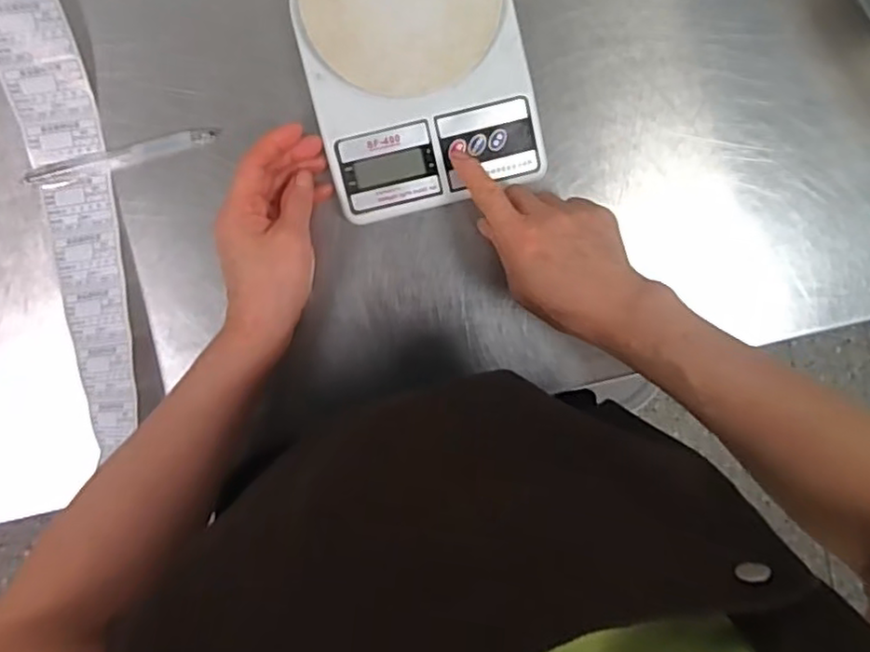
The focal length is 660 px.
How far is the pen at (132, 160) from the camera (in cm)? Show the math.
Edge pixels: (25, 182), (218, 135)
Real span parallel to the image plane ≈ 13.6 cm
Apparent span = √((218 - 25)² + (182 - 135)²) = 199 px
Distance = focal length × real span / apparent span = 660 × 13.6 / 199 = 45.1 cm
